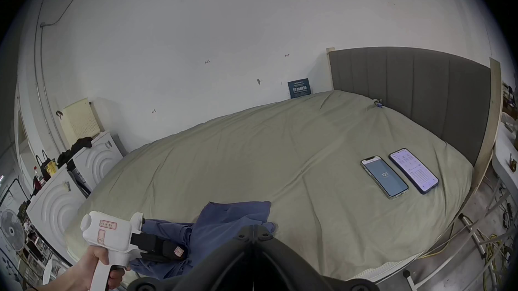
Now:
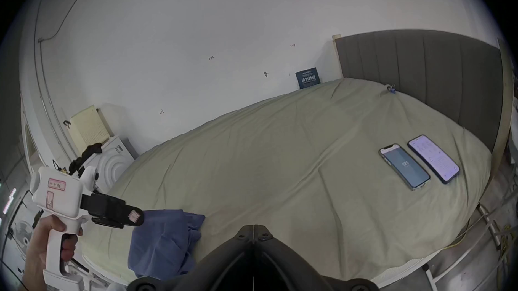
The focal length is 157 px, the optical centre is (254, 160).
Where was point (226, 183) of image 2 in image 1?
[214, 185]
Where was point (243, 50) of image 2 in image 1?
[239, 56]
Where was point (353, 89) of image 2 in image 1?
[341, 102]
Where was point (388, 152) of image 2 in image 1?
[370, 163]
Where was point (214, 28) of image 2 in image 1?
[213, 32]
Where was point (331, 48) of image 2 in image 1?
[324, 60]
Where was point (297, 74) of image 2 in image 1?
[289, 83]
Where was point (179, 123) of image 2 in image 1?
[170, 124]
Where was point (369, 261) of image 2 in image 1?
[346, 261]
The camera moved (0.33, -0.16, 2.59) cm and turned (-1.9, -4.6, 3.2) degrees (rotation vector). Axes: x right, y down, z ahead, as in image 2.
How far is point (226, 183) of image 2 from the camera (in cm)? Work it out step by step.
Same point in image 1: (214, 185)
Lens distortion: small
Corrected for the turn = (214, 185) rotated by (1.9, 4.6, -3.2) degrees = (229, 181)
Parallax in x = 229 - 226 = 3 px, too small to triangulate
Depth ≈ 45.1 cm
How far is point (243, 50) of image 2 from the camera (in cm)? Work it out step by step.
Same point in image 1: (239, 56)
Lens distortion: too large to triangulate
Depth ≈ 97.8 cm
